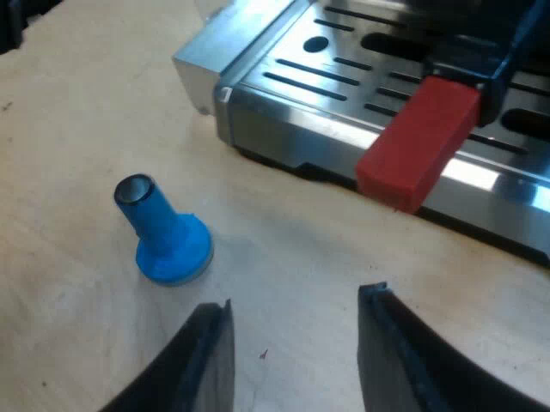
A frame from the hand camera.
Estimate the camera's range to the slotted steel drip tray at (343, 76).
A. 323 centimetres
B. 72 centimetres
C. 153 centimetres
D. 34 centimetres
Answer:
D. 34 centimetres
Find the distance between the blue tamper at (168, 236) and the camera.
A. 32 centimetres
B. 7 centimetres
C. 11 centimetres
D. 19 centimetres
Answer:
A. 32 centimetres
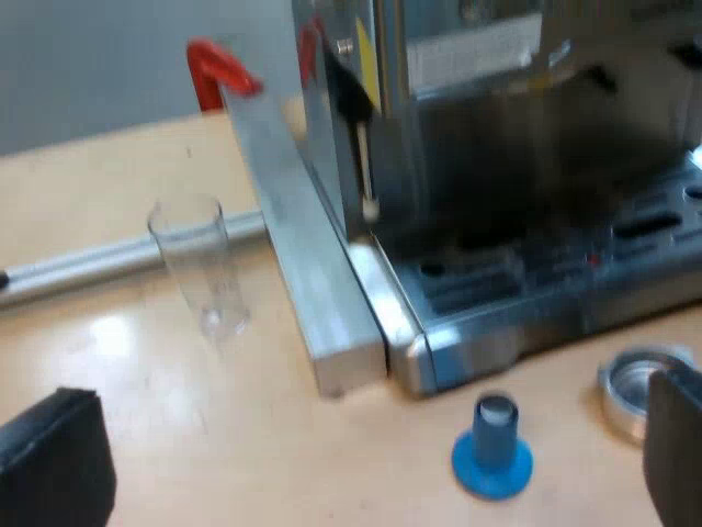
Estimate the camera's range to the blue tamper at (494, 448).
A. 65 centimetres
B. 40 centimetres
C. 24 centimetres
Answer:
B. 40 centimetres
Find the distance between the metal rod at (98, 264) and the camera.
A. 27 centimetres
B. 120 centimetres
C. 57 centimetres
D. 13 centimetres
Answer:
C. 57 centimetres
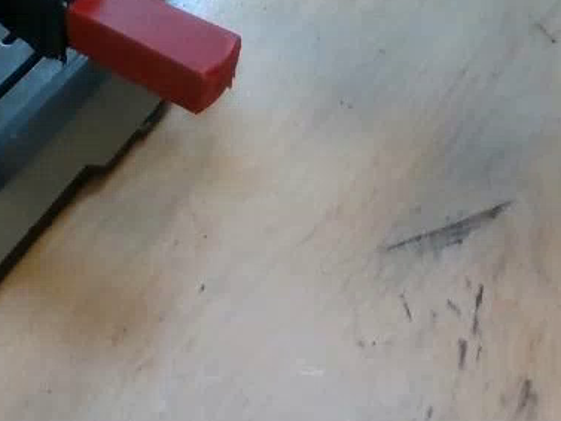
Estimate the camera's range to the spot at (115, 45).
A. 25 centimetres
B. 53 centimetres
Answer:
A. 25 centimetres
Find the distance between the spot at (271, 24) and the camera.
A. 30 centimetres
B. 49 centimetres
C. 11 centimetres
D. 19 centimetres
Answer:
B. 49 centimetres
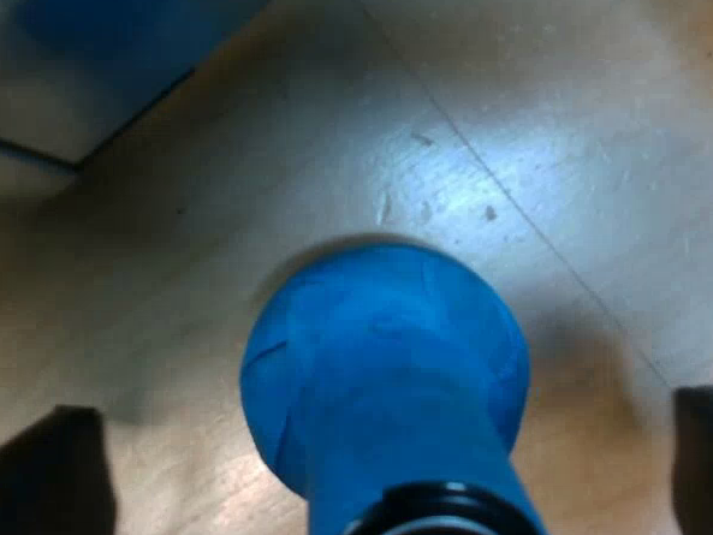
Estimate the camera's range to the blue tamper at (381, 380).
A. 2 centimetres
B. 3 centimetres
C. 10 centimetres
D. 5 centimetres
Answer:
C. 10 centimetres
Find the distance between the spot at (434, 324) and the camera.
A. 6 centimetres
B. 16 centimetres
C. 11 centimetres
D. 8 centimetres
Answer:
C. 11 centimetres
